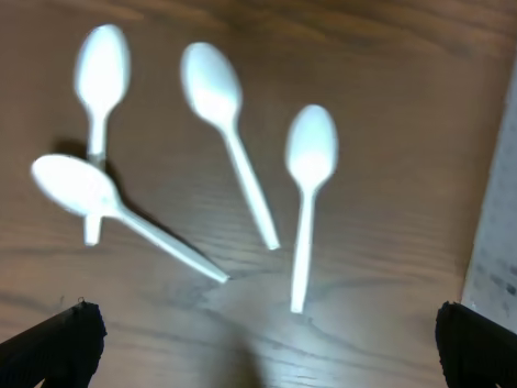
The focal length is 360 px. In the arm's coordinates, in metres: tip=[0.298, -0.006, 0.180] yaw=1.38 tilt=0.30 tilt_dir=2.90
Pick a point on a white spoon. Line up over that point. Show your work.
White spoon: at (311, 153)
Spot straight below the gripper: (260, 202)
Gap right in the picture: about 0.038 m
Gap up in the picture: about 0.039 m
Picture right, in the arm's axes = (cos(yaw), sin(yaw)) = (cos(1.38), sin(1.38)) = (0.190, 0.982)
Picture up, in the arm's axes = (-sin(yaw), cos(yaw)) = (-0.982, 0.190)
Move = gap right * picture right + gap up * picture up = 0.038 * (0.190, 0.982) + 0.039 * (-0.982, 0.190) = (-0.031, 0.045) m
New position = tip + move = (0.298, -0.006) + (-0.031, 0.045) = (0.267, 0.039) m
Length of the move = sqrt((-0.031)^2 + 0.045^2) = 0.055 m
Lined up already (within 0.02 m)? 0.055 >= 0.02, so no
